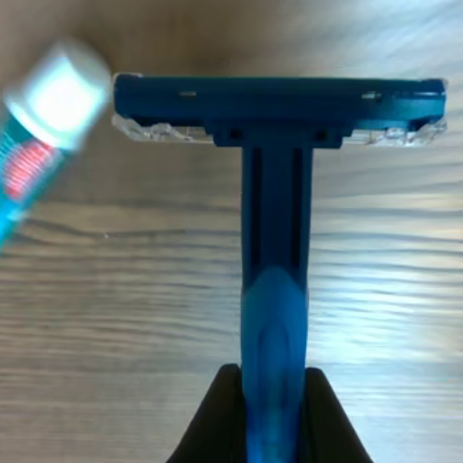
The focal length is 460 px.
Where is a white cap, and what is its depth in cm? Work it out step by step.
Location: (56, 101)
Edge pixels: (30, 131), (102, 60)
Span in pixels = sqrt((102 - 30)^2 + (131 - 60)^2) = 101 px
Actual span: about 3.3 cm
Distance from the camera = focal length * actual span / span in pixels = 460 * 3.3 / 101 = 15.0 cm
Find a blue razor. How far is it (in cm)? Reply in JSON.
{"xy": [281, 117], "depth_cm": 6.6}
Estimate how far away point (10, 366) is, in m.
0.21
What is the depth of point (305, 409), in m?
0.08
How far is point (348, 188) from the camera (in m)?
0.17
